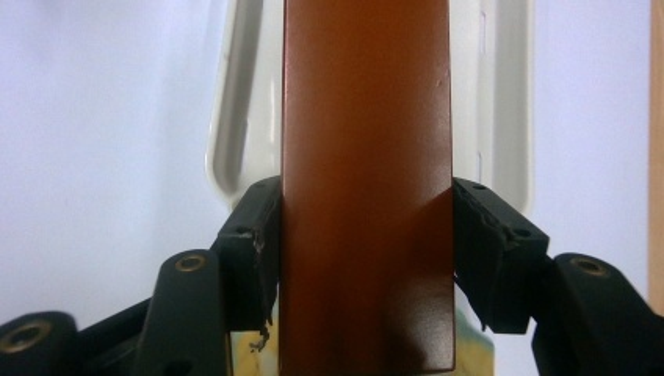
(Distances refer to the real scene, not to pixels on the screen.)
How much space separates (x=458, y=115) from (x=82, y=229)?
0.868 ft

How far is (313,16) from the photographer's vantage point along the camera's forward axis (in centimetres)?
8.3

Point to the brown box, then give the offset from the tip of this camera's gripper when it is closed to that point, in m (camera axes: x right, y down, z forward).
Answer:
(365, 180), offset (-0.001, -0.008, -0.032)

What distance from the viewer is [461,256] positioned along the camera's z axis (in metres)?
0.081

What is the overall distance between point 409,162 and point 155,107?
194 mm

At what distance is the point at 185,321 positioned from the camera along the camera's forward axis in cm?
4.9

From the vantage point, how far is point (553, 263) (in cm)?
6.4

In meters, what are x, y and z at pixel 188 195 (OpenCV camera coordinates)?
(-0.091, 0.005, 0.217)

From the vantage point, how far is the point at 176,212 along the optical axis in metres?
0.214

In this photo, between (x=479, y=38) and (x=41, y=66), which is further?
(x=479, y=38)

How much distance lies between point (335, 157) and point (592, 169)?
0.299m

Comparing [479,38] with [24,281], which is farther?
[479,38]

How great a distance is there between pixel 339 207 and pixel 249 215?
0.82 inches

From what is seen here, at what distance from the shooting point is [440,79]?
0.083m

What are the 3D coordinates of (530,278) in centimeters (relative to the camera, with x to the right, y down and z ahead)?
(4.0, 1.8, 6.7)

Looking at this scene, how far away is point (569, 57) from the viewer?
28.9 cm

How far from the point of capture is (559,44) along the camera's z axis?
0.288 m

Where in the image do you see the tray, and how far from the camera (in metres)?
[235,118], 0.223 metres

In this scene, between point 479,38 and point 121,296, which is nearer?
point 121,296
